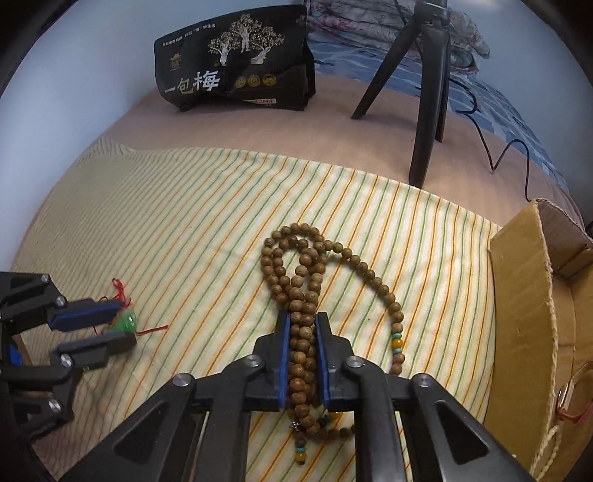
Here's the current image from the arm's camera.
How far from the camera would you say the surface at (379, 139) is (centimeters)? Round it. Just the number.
21
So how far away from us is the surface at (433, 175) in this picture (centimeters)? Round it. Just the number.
18
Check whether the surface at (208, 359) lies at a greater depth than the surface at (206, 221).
no
